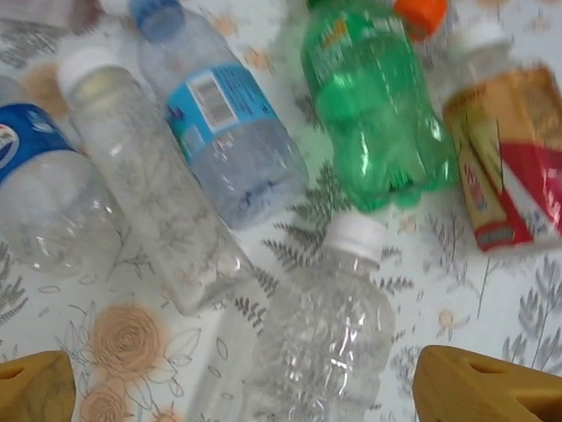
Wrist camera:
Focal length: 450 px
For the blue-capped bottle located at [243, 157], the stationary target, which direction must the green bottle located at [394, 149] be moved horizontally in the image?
left
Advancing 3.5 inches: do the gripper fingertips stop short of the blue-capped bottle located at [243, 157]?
Yes.
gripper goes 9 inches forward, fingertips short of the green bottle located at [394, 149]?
No.
